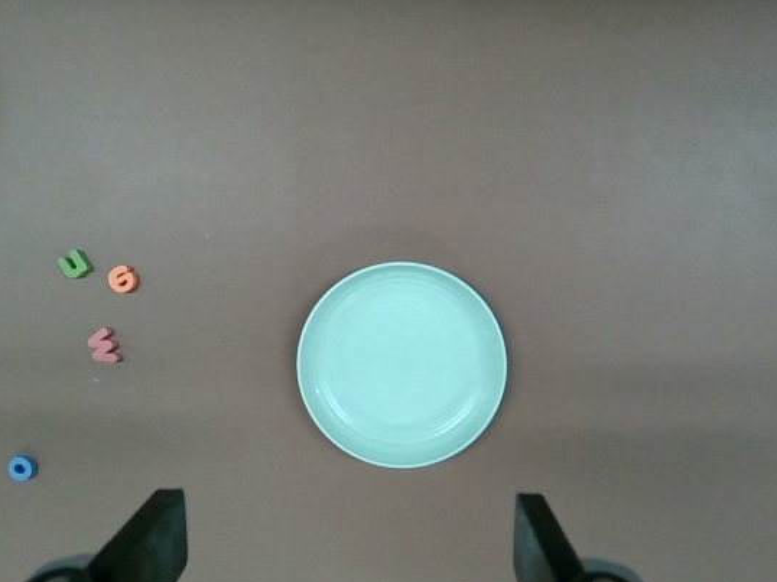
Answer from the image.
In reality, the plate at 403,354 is 20 cm wide.
